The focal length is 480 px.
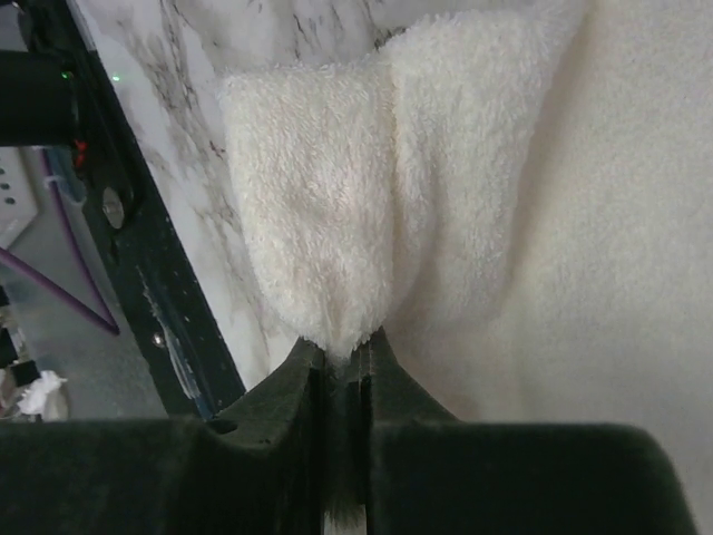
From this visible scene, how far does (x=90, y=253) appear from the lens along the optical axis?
0.42 meters

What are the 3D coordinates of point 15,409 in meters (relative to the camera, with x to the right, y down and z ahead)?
(-0.519, 0.216, 0.738)

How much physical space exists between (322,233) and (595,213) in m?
0.07

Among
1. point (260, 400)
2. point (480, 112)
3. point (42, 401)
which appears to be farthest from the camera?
point (42, 401)

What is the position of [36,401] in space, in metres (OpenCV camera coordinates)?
(-0.389, 0.163, 0.591)

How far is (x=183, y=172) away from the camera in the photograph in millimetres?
289

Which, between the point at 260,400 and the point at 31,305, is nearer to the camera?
the point at 260,400

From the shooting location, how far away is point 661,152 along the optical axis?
0.12m

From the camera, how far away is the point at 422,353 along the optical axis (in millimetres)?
148

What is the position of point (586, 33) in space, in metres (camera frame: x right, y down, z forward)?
(0.060, -0.061, 0.124)

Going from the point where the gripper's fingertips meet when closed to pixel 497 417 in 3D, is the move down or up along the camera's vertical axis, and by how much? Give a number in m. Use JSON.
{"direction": "down", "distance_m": 0.028}

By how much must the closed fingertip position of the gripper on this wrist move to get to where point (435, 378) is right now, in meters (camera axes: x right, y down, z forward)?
(0.028, 0.016, 0.003)

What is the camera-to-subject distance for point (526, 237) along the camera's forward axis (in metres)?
0.14

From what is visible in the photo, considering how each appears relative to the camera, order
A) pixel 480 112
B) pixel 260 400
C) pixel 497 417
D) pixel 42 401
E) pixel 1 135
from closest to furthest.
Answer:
1. pixel 260 400
2. pixel 480 112
3. pixel 497 417
4. pixel 1 135
5. pixel 42 401

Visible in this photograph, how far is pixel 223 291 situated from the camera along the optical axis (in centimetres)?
28.8

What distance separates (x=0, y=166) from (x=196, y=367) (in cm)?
32.0

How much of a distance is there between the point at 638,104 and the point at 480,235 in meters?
0.05

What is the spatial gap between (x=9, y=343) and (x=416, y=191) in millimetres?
856

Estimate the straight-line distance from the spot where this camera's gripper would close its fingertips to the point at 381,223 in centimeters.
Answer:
4.1

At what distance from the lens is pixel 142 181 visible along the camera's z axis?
1.079 ft

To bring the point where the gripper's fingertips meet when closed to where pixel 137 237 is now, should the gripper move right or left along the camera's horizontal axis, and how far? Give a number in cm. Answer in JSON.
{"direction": "left", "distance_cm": 15.5}

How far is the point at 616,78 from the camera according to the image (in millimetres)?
121

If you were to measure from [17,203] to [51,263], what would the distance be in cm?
6.7

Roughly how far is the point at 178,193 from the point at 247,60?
10.6 centimetres

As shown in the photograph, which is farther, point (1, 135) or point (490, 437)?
point (1, 135)

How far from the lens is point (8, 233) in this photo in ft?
1.74

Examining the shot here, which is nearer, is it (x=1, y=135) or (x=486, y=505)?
(x=486, y=505)
